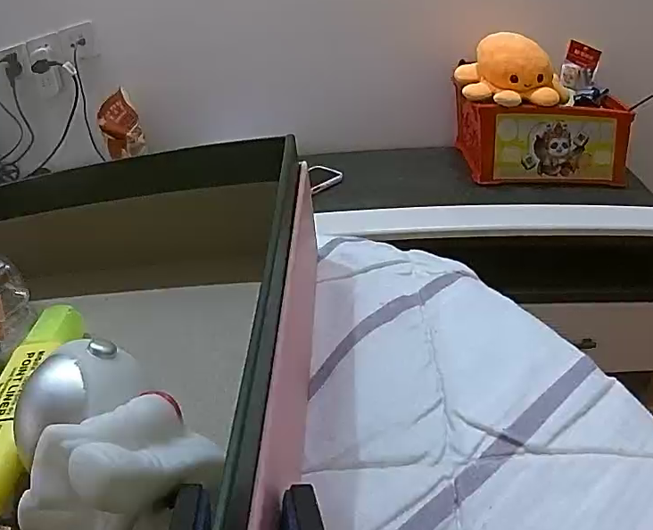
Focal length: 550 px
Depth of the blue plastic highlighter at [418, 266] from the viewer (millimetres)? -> not found
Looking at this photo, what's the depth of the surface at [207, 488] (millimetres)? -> around 112mm
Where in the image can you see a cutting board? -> can't see any cutting board
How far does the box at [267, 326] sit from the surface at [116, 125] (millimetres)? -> around 1056mm
